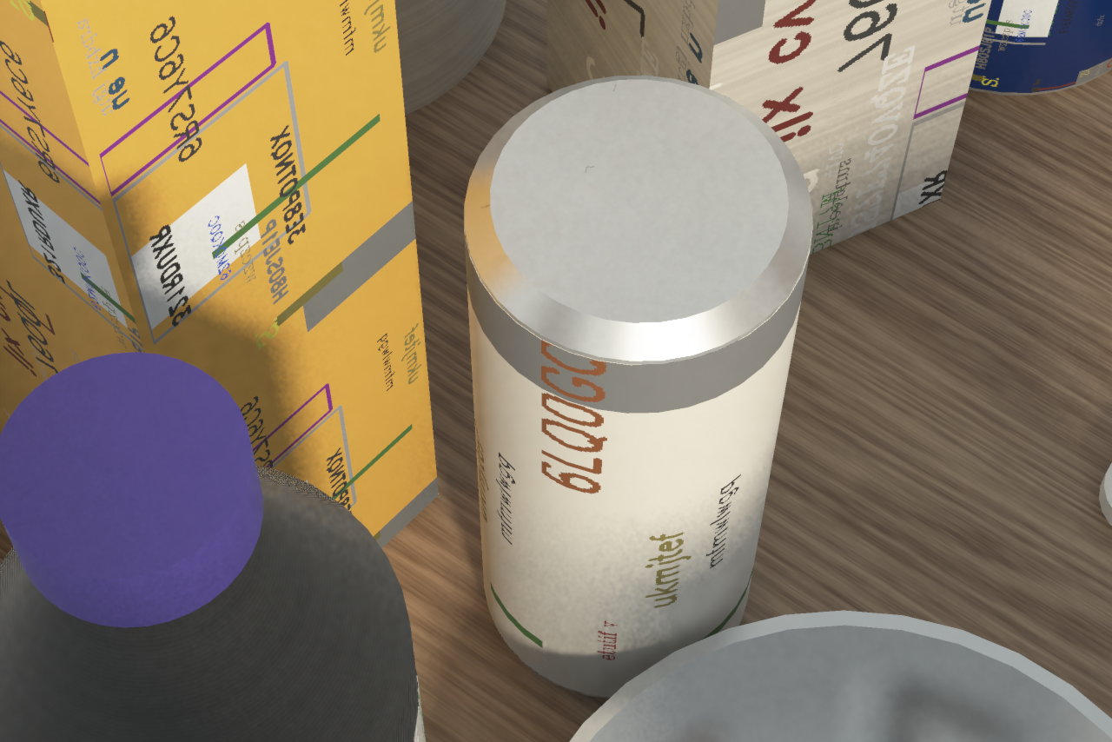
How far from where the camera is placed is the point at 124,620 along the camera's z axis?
0.26m

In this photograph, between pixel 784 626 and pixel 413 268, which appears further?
pixel 784 626

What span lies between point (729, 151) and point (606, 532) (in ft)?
0.23

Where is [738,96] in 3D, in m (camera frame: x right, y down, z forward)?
(0.035, -0.053, 0.425)

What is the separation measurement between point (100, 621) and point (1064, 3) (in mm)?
296

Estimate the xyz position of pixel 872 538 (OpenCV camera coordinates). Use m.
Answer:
(0.065, 0.034, 0.455)

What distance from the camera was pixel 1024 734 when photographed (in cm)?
41.1

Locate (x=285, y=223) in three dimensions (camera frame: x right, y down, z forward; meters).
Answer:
(-0.042, -0.023, 0.342)

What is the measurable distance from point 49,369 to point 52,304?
0.03 m

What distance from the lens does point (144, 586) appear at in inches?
9.97

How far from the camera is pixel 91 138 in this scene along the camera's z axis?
0.29 m

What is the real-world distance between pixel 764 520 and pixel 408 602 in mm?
75

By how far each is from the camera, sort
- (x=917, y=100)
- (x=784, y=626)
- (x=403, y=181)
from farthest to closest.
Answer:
1. (x=917, y=100)
2. (x=784, y=626)
3. (x=403, y=181)

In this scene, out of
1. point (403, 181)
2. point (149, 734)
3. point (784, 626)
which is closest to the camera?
point (149, 734)

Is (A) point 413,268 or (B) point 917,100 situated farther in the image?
(B) point 917,100

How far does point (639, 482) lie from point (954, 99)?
0.489 ft

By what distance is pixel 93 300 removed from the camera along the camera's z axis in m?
0.33

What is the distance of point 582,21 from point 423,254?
0.205 feet

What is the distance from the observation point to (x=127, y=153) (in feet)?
0.98

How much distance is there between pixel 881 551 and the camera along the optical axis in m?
0.45

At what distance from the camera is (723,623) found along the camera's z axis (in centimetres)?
42.3

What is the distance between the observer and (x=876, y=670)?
0.42 metres

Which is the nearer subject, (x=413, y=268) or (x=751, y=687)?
(x=413, y=268)
